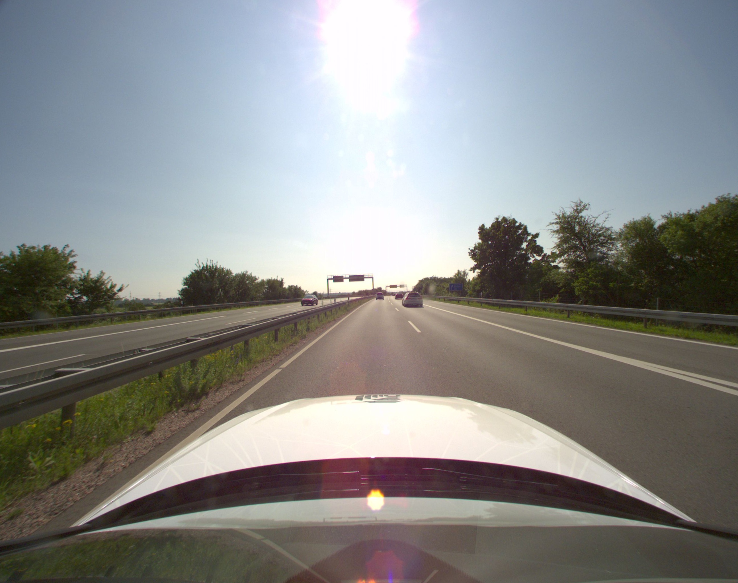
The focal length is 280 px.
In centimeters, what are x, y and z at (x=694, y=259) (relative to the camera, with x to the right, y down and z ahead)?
(1462, -136, 1261)

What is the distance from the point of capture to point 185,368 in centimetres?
520

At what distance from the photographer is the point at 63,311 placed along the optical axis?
1965cm

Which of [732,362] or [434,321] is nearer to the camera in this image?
[732,362]

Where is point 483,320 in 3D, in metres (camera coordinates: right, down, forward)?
(5.46, 1.52, 13.80)

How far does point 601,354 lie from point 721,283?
902cm

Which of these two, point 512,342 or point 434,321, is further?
point 434,321

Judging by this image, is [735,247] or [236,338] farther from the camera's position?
[735,247]

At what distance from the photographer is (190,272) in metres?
35.5

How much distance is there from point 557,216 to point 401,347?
16.3 meters

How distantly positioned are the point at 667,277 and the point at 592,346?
34.3 feet

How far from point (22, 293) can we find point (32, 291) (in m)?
0.57

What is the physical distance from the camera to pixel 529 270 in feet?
77.5

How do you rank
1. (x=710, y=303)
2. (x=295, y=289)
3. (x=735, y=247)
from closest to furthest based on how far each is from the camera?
(x=735, y=247)
(x=710, y=303)
(x=295, y=289)

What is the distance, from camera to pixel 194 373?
429 centimetres

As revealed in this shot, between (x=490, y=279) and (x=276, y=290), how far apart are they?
42.0 meters

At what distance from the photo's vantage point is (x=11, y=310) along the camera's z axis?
16.3 meters

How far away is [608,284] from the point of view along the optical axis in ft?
46.5

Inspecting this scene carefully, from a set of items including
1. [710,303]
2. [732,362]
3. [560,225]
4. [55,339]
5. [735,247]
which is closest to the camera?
[732,362]

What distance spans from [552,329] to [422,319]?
5.99 m

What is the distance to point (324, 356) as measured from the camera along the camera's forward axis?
669 centimetres

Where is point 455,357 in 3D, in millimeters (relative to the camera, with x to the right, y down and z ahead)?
(1868, 1525, 6335)

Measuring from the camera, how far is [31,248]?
17.7 meters
